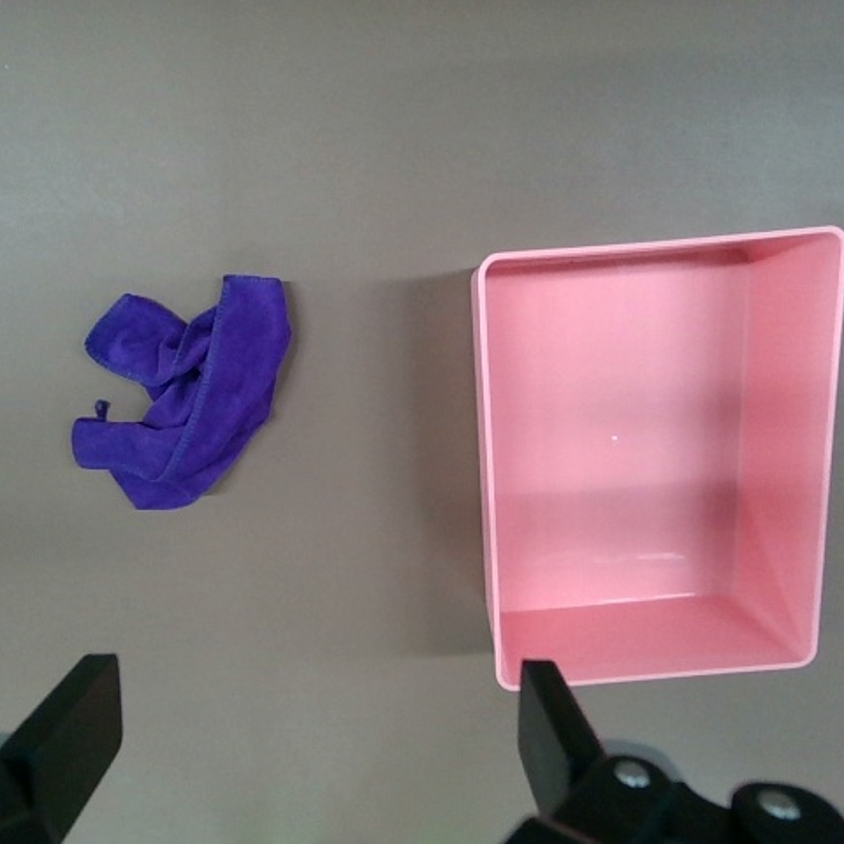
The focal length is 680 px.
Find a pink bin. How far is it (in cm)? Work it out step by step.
Pixel: (658, 377)
Edge pixels: (658, 244), (678, 674)
Apparent span = sqrt((678 - 658)^2 + (674 - 244)^2) = 430 px
Physical span ≈ 32.8 cm
Depth = focal length * physical span / apparent span = 680 * 32.8 / 430 = 51.9 cm
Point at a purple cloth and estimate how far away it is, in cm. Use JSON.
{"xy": [204, 370], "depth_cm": 51.5}
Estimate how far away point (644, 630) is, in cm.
55.7
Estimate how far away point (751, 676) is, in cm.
62.3
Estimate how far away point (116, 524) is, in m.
0.585
